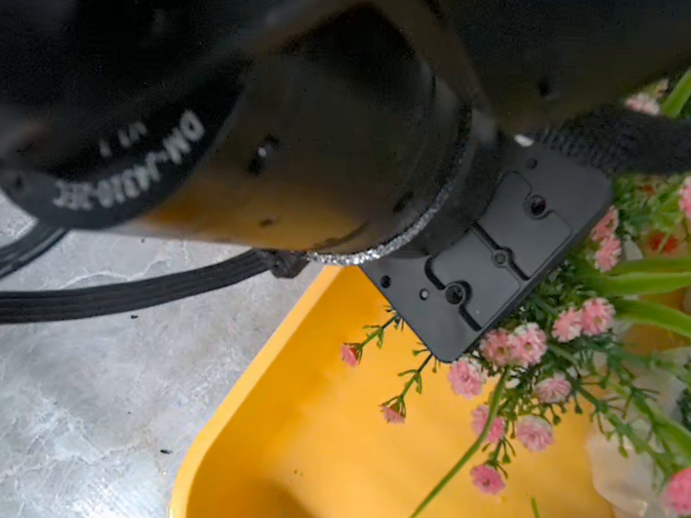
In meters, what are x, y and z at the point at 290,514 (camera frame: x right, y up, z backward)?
(-0.029, -0.131, -0.306)

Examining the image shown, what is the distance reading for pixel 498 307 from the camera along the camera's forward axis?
0.16 m

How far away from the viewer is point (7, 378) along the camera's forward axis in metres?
0.36

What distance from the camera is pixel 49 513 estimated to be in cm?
33.2

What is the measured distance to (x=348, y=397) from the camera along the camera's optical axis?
0.32 metres

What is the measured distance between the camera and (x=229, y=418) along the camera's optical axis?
260 millimetres

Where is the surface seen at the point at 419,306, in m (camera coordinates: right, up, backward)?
(0.023, -0.014, -0.169)

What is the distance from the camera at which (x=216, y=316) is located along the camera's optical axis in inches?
13.76

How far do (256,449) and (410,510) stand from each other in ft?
0.29

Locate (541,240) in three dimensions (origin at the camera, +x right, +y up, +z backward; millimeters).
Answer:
(55, 5, -153)

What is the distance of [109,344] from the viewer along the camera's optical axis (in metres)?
0.35

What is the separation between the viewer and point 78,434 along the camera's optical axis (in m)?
0.34

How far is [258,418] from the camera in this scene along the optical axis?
284 millimetres
